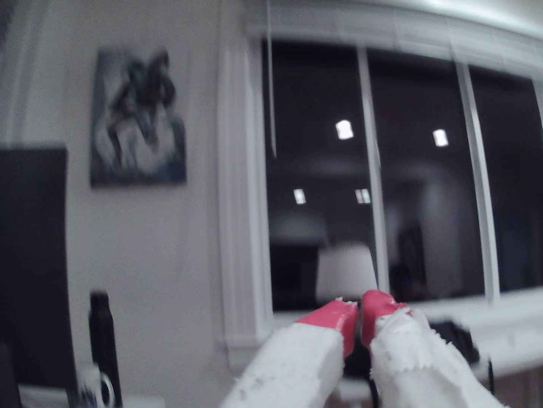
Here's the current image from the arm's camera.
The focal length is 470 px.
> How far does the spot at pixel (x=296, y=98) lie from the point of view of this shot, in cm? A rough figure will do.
~149 centimeters
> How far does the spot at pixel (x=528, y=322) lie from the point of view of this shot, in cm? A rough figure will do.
~141 centimeters
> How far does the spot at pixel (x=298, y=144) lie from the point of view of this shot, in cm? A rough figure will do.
~146 centimeters
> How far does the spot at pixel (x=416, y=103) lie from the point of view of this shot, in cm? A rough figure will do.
~156 centimeters
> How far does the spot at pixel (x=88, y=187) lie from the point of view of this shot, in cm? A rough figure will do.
~134 centimeters
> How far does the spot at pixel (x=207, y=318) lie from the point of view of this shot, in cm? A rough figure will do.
~133 centimeters
